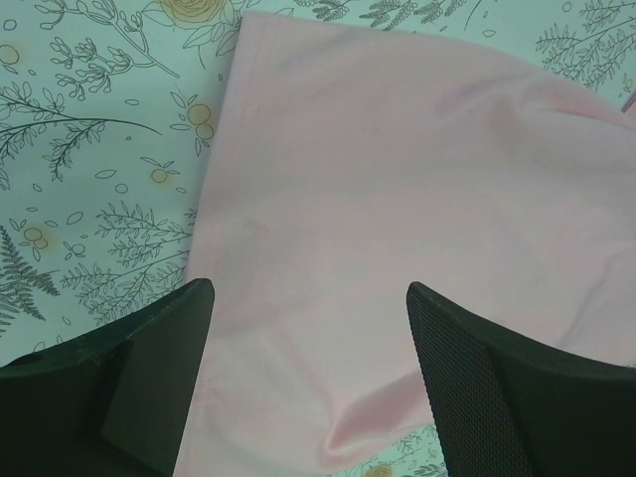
Question: how far forward along the approach axis is the pink cloth located at column 383, row 161 relative to the finger tips
I need it in inches. No need to be exact. Just the number.
Answer: 5

Question: What lateral correction lines the TCP up with the pink cloth located at column 383, row 161? I need it in inches. No need to be exact.
Answer: 2 to the right

